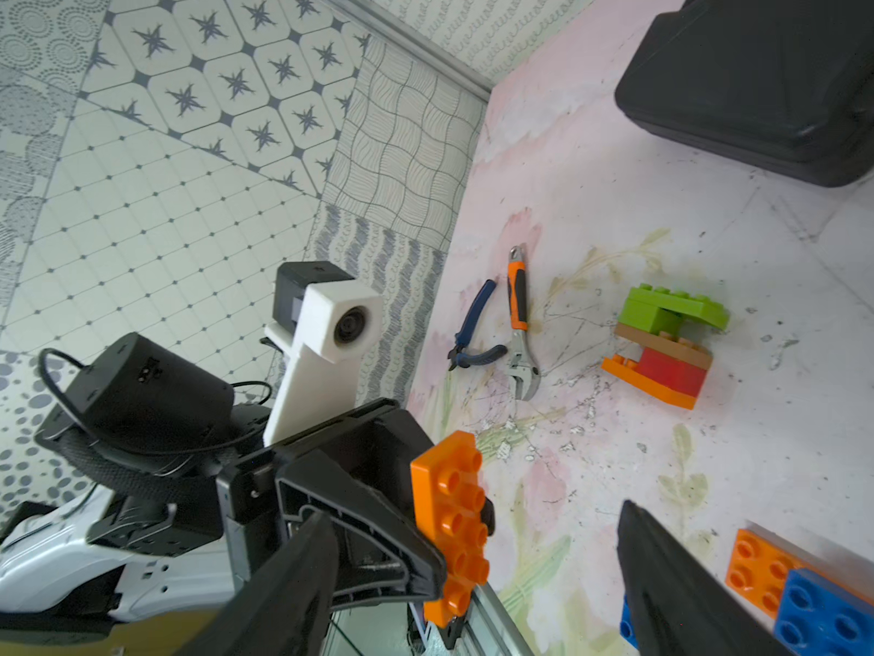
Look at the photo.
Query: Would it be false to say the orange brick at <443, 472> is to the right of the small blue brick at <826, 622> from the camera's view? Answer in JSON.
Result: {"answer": "yes"}
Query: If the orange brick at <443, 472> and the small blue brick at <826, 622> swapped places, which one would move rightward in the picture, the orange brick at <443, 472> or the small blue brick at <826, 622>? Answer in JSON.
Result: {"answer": "the orange brick"}
